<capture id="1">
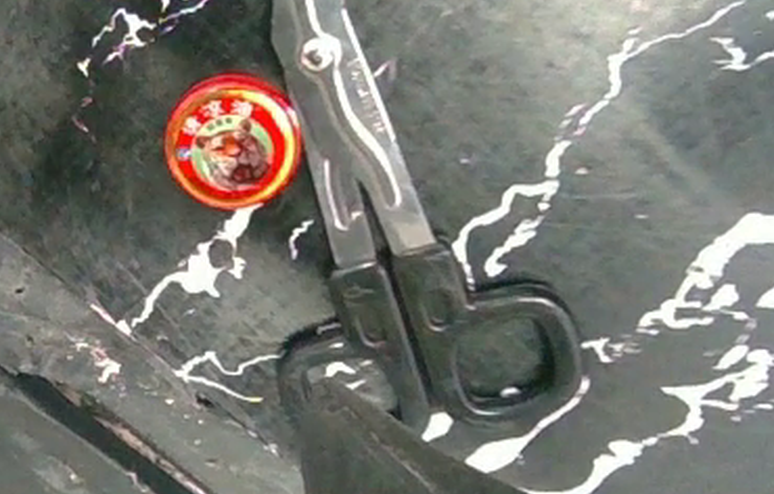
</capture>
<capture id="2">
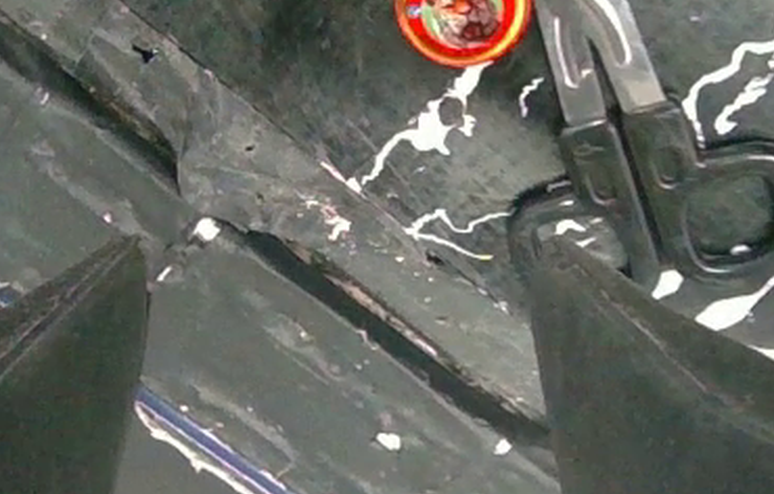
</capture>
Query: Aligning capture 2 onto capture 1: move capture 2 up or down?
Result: Down.
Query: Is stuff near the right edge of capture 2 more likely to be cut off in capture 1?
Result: No.
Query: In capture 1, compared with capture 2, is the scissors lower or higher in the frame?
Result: Lower.
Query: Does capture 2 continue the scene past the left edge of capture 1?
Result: Yes.
